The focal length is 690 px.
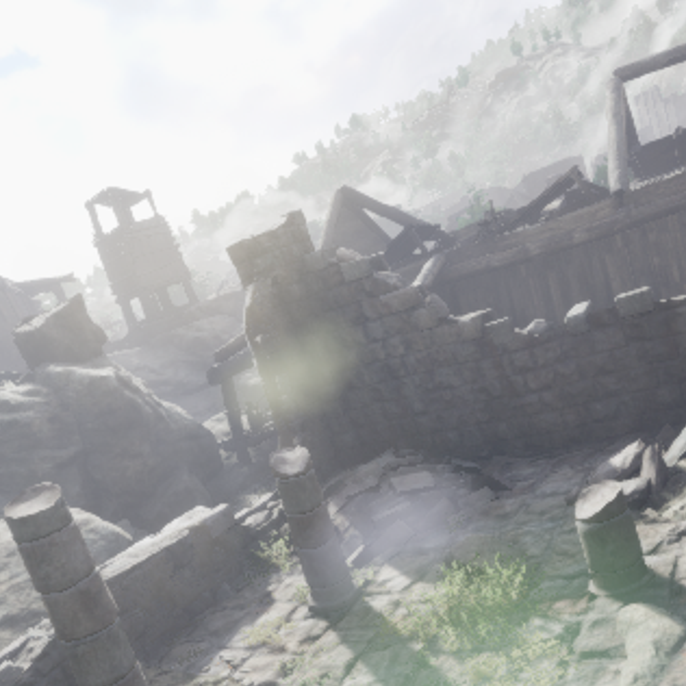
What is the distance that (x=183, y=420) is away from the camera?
19391 mm

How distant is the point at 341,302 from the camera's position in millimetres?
14122

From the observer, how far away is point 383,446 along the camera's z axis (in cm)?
1442

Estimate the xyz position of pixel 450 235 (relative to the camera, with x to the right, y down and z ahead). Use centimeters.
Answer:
(311, -297, 2093)

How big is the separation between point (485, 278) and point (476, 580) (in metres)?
11.5

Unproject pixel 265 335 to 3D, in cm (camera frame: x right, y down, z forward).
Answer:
(-153, -7, 1389)

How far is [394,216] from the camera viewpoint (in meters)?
25.7

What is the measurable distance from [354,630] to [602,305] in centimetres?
1219

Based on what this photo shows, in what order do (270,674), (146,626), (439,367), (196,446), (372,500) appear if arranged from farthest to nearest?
(196,446)
(439,367)
(372,500)
(146,626)
(270,674)

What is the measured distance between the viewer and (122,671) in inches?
238

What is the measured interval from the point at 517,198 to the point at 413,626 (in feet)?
194

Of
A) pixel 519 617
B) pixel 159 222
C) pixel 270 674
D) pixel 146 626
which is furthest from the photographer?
pixel 159 222

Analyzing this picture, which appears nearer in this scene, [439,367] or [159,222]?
[439,367]

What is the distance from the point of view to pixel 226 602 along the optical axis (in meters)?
10.5

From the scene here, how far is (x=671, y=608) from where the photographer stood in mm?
6743

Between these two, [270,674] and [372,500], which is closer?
[270,674]

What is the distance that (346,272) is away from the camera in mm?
13870

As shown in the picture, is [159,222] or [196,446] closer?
[196,446]

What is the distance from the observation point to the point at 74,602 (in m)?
5.89

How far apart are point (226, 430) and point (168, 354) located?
15.4 meters

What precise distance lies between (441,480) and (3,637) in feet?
24.6

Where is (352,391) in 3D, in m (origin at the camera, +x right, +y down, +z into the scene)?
(0.20, 1.09, 14.45)

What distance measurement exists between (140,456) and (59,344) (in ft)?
15.5
